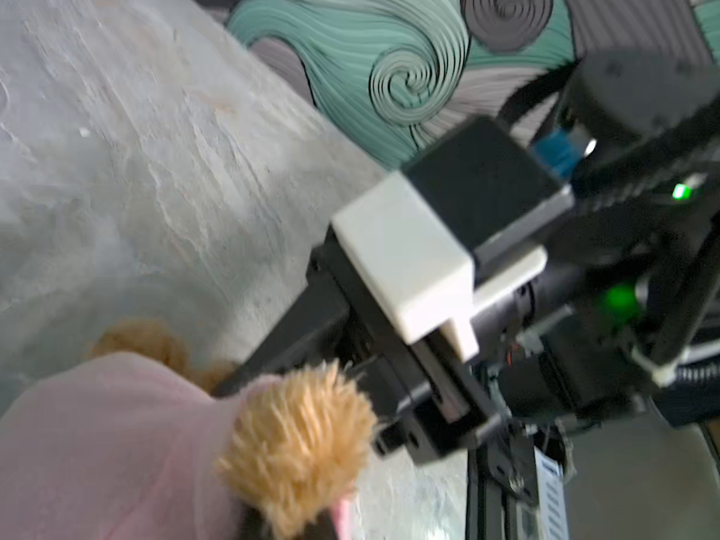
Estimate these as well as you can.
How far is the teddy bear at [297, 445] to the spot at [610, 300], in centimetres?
20.2 cm
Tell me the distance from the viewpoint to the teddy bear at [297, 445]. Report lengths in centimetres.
7.9 cm
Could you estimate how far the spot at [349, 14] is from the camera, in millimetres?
585 mm
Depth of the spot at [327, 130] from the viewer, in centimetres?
57.6 cm
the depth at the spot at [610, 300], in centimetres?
23.0 cm
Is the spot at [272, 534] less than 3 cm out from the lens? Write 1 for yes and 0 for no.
0
